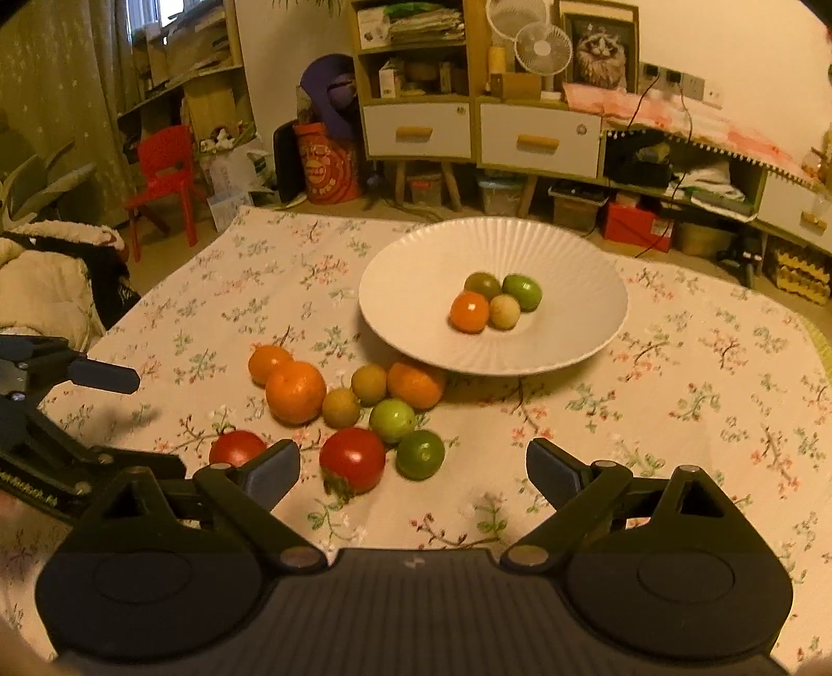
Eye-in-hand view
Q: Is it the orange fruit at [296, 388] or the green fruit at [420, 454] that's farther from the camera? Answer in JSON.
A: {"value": "orange fruit"}
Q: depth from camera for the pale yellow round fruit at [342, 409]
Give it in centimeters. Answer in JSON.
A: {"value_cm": 19.6}
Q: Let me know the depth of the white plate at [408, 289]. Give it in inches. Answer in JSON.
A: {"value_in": 10.1}
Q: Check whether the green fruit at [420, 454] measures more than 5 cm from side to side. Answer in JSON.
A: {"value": false}
